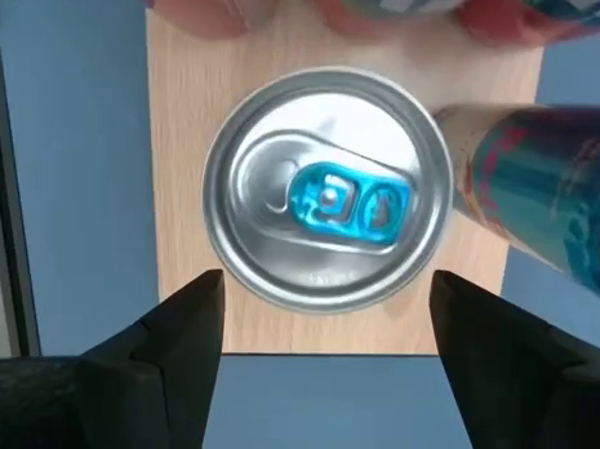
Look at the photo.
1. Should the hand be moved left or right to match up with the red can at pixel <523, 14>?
right
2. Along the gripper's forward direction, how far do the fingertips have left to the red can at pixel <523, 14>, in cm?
7.5
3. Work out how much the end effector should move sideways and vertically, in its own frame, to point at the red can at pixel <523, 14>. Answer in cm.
7.4 right, then 7.2 up
